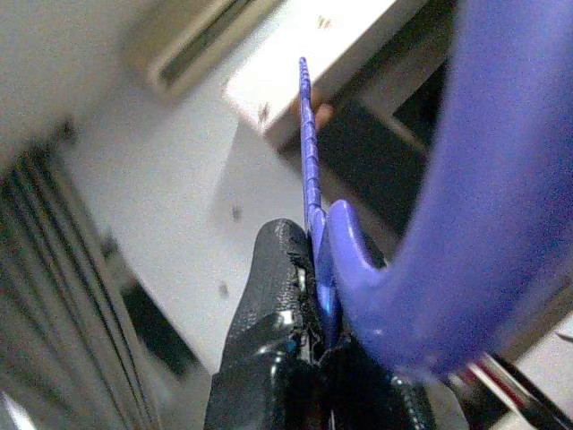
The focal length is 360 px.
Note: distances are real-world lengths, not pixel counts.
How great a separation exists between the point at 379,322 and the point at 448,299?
0.011 meters

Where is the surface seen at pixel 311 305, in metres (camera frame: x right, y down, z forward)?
(0.004, 0.017, 0.066)

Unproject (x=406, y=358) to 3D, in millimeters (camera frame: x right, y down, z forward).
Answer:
(19, 23, 57)

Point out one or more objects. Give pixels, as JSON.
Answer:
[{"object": "hanger", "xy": [502, 180]}]

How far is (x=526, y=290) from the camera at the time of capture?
5.7 centimetres

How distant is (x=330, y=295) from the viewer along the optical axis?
69mm

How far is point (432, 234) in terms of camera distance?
0.191ft

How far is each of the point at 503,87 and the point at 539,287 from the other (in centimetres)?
3.2

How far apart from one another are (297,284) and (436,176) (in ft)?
0.101

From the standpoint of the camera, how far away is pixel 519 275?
0.056 metres

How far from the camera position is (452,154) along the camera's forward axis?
0.190 feet

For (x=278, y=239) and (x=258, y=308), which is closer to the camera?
(x=258, y=308)

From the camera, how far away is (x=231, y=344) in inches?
2.53

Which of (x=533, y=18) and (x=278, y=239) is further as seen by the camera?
(x=278, y=239)

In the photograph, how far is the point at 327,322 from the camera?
6.7 centimetres

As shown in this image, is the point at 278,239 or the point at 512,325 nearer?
the point at 512,325

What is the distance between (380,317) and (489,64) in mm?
44

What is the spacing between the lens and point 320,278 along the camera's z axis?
2.81 inches
